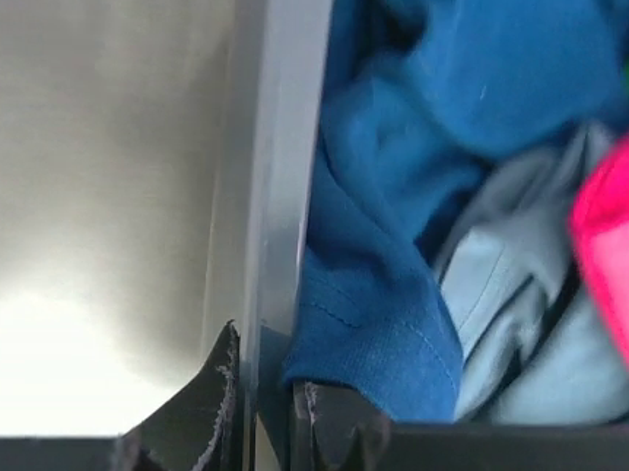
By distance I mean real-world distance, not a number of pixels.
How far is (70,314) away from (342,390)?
14.0 cm

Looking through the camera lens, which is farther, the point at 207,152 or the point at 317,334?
the point at 207,152

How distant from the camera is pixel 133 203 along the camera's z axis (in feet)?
0.669

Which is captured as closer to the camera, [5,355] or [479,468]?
[479,468]

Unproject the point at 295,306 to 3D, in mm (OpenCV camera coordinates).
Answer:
(-4, 16, 128)

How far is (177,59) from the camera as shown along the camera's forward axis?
196mm

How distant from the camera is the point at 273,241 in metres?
0.127

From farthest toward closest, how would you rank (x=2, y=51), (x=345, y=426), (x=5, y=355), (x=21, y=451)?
1. (x=5, y=355)
2. (x=2, y=51)
3. (x=345, y=426)
4. (x=21, y=451)

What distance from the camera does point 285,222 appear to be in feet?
0.417

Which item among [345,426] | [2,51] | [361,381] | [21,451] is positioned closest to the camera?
[21,451]

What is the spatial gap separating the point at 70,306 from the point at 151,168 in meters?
0.059

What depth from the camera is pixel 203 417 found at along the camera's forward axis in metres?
0.086

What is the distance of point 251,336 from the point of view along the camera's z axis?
0.406 ft

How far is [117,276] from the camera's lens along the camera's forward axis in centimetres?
20.9

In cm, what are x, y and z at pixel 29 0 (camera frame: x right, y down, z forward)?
(-8.5, -7.0, 17.0)

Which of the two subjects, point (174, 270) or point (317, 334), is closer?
point (317, 334)

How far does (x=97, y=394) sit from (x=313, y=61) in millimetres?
163

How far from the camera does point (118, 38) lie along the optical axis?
7.29 inches

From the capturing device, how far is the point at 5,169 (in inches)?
7.09

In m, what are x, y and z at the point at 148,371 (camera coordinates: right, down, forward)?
(-0.068, 0.055, 0.228)

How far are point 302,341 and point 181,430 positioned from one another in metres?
0.045

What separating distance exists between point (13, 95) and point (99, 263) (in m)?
0.063

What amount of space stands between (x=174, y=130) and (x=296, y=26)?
3.69 inches
